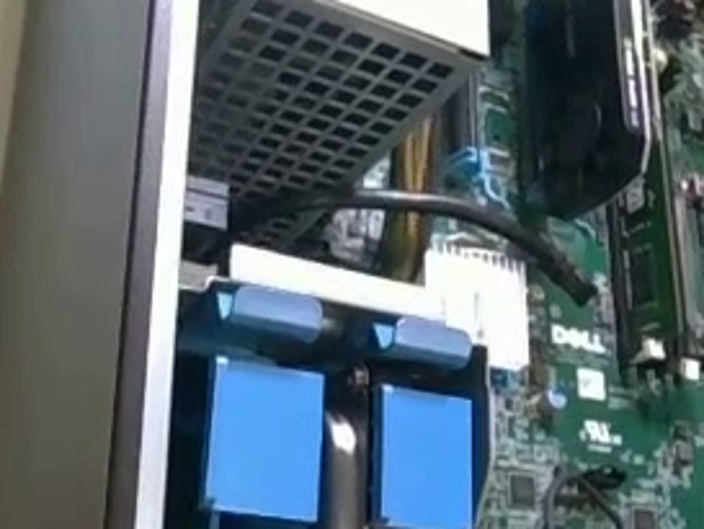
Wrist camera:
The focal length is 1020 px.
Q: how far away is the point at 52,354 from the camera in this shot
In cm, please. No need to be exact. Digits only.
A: 20
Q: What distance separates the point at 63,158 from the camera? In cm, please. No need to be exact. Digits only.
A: 23
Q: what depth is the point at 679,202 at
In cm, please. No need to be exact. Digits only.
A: 45
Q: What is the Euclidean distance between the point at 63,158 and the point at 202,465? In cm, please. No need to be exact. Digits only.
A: 9
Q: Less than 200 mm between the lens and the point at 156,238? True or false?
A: True.
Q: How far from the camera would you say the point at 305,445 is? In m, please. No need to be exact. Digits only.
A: 0.17
